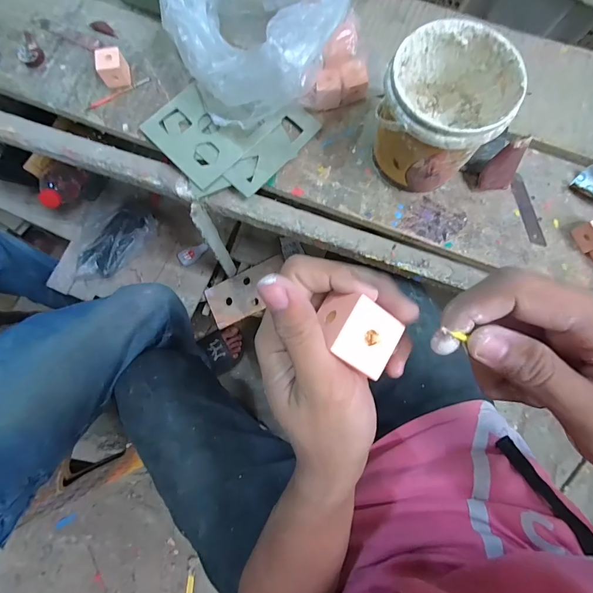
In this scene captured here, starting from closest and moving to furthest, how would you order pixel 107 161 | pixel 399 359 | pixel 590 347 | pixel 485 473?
pixel 590 347, pixel 399 359, pixel 485 473, pixel 107 161

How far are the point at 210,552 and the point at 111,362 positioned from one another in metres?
0.260

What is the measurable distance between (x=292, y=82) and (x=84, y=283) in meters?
0.625

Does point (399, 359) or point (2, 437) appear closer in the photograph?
point (399, 359)

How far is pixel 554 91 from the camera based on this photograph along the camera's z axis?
45.9 centimetres

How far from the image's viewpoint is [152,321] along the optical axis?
1.663 ft

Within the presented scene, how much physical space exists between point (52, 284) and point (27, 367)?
1.246ft

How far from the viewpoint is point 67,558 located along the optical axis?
924 mm

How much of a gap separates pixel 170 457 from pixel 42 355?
0.680ft

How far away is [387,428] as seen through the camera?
0.405 meters

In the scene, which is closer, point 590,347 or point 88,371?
point 590,347

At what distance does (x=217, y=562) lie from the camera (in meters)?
0.372

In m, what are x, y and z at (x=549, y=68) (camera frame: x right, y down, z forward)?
(0.350, -0.315, 0.469)

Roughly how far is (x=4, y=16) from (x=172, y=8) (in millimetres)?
290

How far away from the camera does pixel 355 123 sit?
446mm

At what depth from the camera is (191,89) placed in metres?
0.438

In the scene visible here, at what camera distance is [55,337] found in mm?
441

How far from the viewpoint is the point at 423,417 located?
40.9 centimetres

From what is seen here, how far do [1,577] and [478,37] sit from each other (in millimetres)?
1523

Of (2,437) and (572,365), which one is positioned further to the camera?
(2,437)

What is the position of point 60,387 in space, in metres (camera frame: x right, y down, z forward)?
(-0.295, 0.114, 0.423)

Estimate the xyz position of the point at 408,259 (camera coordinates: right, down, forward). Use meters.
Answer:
(0.142, -0.047, 0.429)

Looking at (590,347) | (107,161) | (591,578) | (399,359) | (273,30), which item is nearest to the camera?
(590,347)
